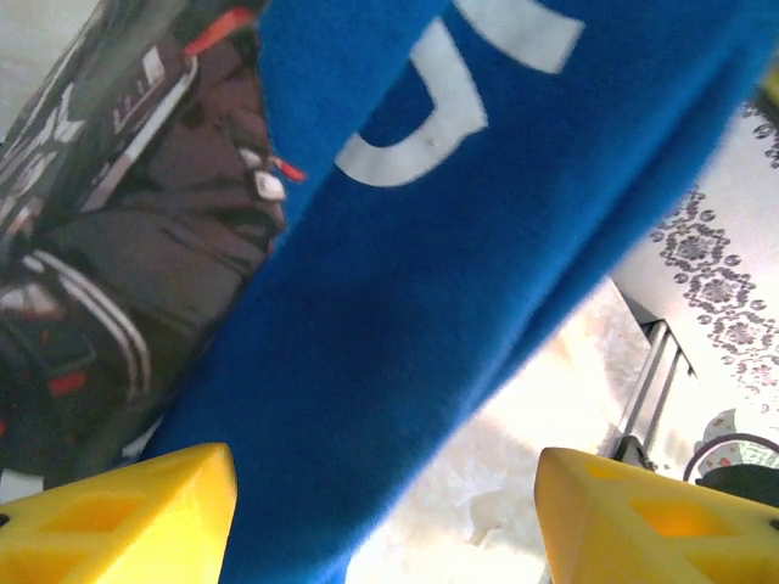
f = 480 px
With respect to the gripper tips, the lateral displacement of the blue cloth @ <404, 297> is 0.3 centimetres right.
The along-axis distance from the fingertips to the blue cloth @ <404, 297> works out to 1.1 centimetres.
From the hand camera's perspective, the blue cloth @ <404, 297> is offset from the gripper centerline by 3.2 centimetres up.
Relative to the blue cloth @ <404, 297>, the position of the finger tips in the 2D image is lower.
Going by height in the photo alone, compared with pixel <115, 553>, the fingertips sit higher.
